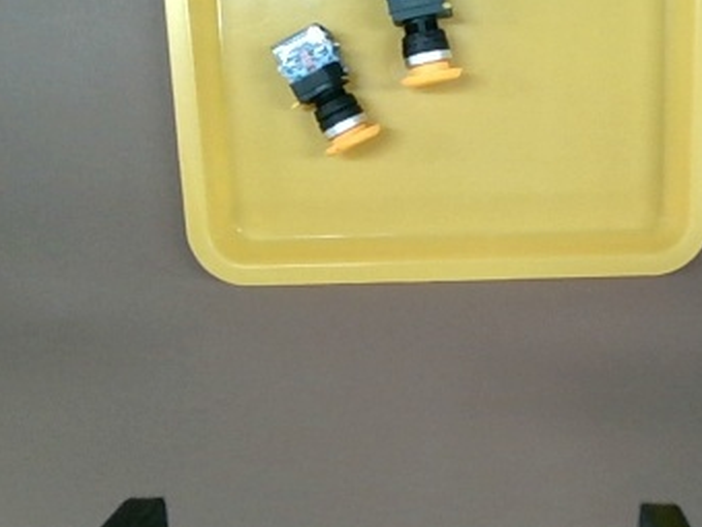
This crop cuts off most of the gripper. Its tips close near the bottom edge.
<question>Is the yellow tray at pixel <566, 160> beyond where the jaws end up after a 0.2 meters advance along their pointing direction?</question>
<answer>Yes.</answer>
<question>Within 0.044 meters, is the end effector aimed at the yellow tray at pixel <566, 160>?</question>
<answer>No.</answer>
